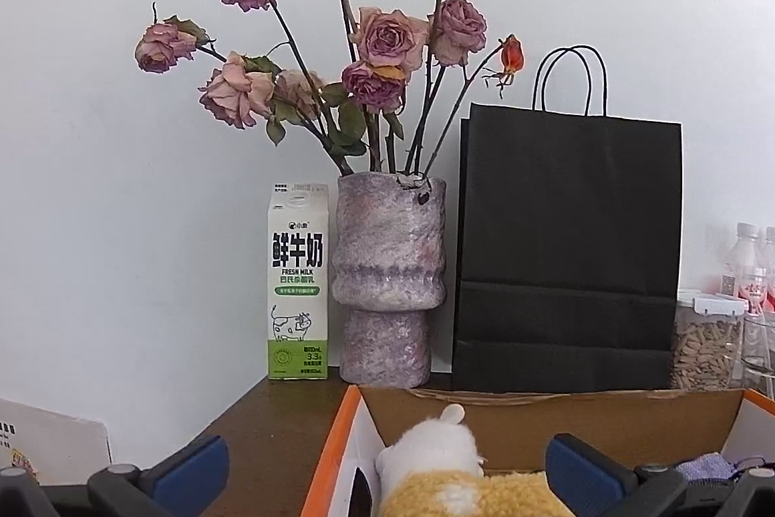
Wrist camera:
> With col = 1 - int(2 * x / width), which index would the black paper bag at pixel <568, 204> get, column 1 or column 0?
column 0
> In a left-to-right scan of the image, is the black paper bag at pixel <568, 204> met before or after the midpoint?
after
